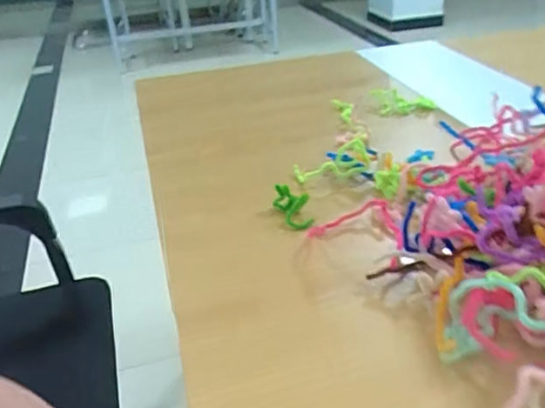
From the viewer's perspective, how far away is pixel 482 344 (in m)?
0.45

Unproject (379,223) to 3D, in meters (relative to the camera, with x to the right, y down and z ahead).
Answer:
(0.126, 0.023, 0.645)

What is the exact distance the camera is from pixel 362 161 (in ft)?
2.42

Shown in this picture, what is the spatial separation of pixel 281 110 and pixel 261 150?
0.554 ft

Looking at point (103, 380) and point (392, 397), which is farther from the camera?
point (103, 380)

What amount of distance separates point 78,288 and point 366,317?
0.82m

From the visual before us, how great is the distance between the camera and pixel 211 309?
55.0cm

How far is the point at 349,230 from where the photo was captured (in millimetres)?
649

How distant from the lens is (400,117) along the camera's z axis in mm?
948

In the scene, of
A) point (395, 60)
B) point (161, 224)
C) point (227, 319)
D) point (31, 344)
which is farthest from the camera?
point (395, 60)

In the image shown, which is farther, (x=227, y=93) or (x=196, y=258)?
(x=227, y=93)

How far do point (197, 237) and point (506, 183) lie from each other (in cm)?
35.9

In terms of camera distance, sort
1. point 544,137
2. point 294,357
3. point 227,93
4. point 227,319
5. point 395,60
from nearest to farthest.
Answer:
1. point 294,357
2. point 227,319
3. point 544,137
4. point 227,93
5. point 395,60

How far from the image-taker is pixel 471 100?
53.25 inches

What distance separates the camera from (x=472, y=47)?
1.37 m

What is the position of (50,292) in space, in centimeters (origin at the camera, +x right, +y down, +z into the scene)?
(-46.9, 18.8, 118.5)

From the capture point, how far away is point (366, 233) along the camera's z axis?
641 millimetres

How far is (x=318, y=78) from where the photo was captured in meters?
1.10

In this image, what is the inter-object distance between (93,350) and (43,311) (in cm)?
14.8

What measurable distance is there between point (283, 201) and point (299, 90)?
1.508ft

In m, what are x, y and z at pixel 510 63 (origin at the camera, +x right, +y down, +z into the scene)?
(0.573, -0.338, 1.309)

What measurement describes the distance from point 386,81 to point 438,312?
0.72 meters

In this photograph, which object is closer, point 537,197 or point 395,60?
point 537,197
